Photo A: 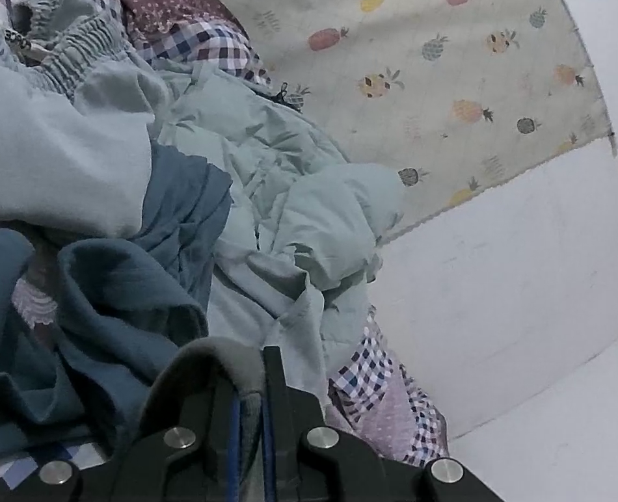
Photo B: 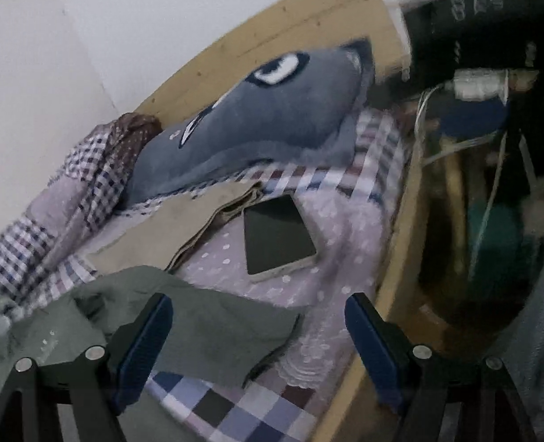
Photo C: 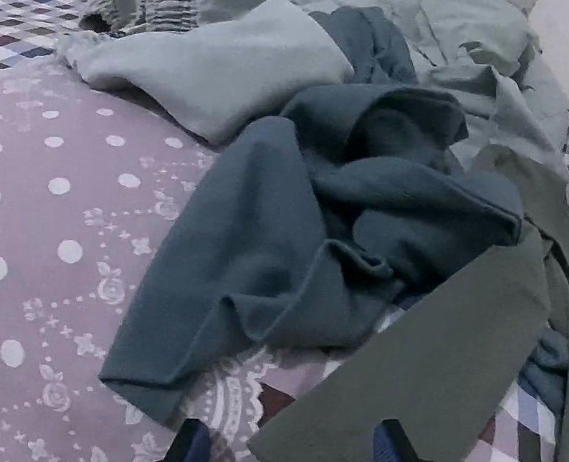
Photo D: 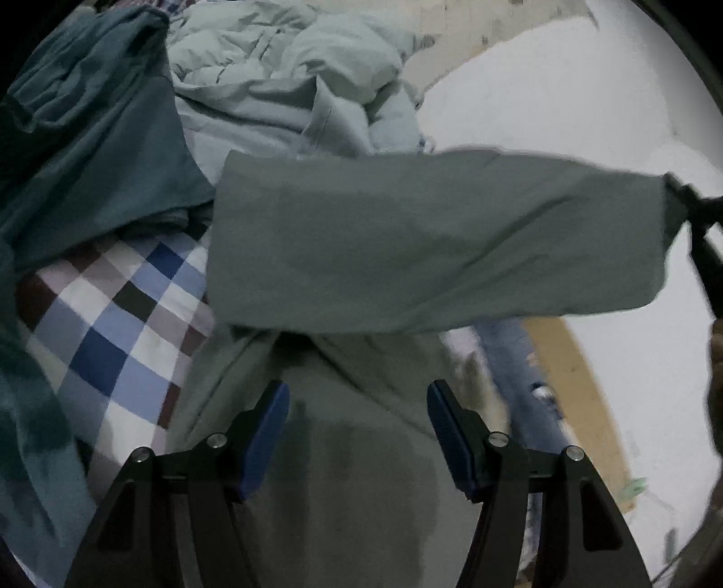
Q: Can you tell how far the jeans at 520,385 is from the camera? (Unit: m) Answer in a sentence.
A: The depth of the jeans at 520,385 is 0.8 m.
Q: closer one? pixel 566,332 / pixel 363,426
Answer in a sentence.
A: Of pixel 566,332 and pixel 363,426, the shallower in depth is pixel 363,426.
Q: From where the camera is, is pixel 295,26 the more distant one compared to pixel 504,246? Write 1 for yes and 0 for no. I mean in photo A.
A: 0
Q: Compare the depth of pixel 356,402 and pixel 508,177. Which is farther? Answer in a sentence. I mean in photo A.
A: Depth comparison of pixel 356,402 and pixel 508,177: the farther is pixel 508,177.
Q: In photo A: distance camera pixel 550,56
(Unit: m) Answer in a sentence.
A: In camera coordinates, pixel 550,56 has a depth of 1.4 m.
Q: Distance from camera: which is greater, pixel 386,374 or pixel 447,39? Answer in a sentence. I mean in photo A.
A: Between pixel 386,374 and pixel 447,39, the object deeper in the scene is pixel 447,39.
